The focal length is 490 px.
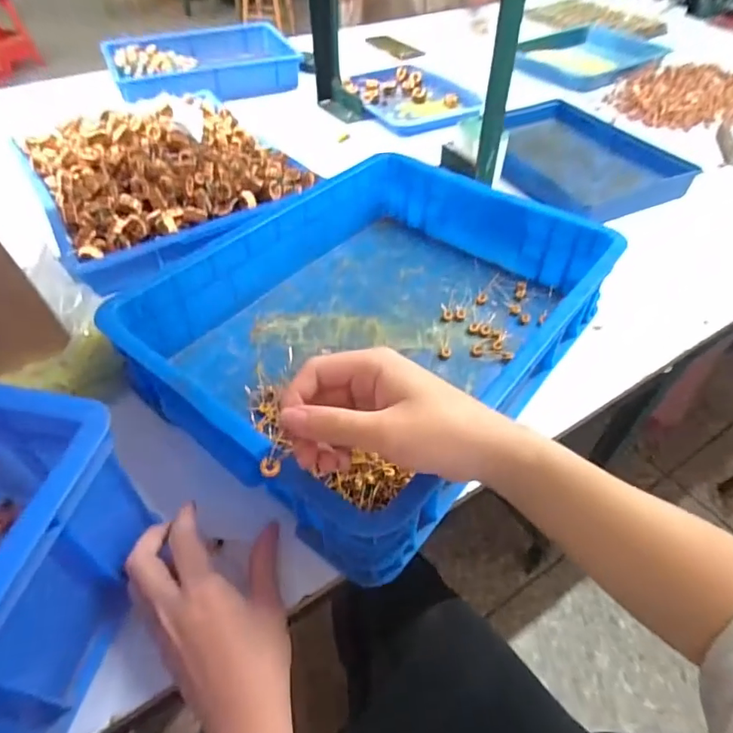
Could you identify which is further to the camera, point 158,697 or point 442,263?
point 442,263

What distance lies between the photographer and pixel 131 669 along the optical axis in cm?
32.2

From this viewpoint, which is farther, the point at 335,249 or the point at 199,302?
the point at 335,249

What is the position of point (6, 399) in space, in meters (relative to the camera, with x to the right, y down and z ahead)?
(-0.218, 0.020, 0.299)

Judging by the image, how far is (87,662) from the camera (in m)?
0.324

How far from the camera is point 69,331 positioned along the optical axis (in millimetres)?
461

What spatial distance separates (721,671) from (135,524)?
374 millimetres

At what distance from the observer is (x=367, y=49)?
118.6cm

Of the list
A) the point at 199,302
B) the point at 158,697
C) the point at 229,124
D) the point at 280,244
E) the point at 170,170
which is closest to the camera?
the point at 158,697

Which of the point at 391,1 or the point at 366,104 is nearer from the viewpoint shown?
the point at 366,104

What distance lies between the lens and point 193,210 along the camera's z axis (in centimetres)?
60.6

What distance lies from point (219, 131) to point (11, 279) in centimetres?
43.0

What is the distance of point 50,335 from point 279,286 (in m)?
0.236

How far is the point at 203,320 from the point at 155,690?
0.323m

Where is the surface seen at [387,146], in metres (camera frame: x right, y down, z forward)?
(0.035, -0.371, 0.831)

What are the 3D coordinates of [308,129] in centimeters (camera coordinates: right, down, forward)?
(-10.6, -43.6, 90.6)

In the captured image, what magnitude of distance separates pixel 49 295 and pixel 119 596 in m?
0.283

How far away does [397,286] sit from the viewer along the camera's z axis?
1.931 feet

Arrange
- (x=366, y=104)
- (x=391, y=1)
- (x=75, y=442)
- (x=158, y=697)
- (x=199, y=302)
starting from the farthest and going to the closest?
(x=391, y=1) > (x=366, y=104) > (x=199, y=302) > (x=158, y=697) > (x=75, y=442)

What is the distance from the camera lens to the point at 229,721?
0.286m

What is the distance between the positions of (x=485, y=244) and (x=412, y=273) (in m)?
0.100

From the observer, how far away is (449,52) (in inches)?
44.83

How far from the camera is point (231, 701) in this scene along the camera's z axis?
28.7cm
